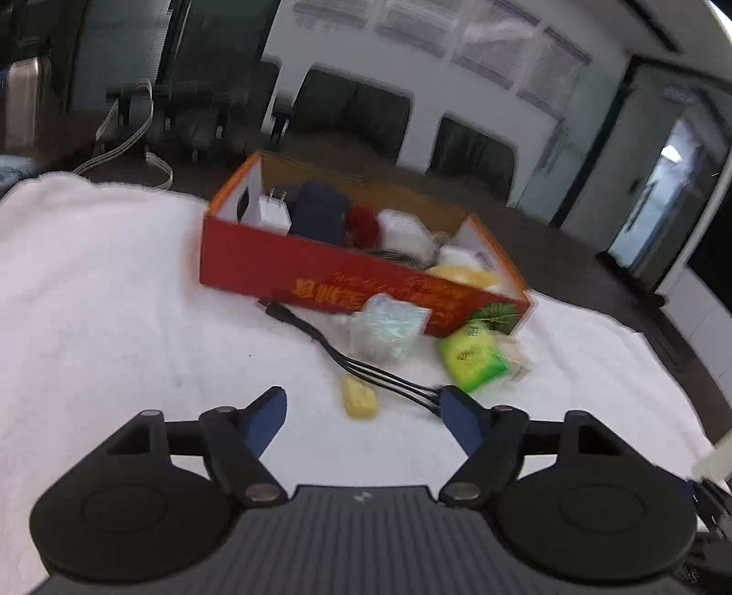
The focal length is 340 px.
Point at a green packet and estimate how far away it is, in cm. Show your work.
Pixel: (474, 360)
Opposite edges: (447, 371), (496, 342)
Span in pixels = sqrt((496 - 447)**2 + (371 - 342)**2) = 57 px
Actual span ~ 5.1 cm
Distance from the camera = focal length * actual span / span in pixels = 340 * 5.1 / 57 = 30.4 cm
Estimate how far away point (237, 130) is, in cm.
51.4
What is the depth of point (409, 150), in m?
2.660
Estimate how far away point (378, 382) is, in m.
0.262
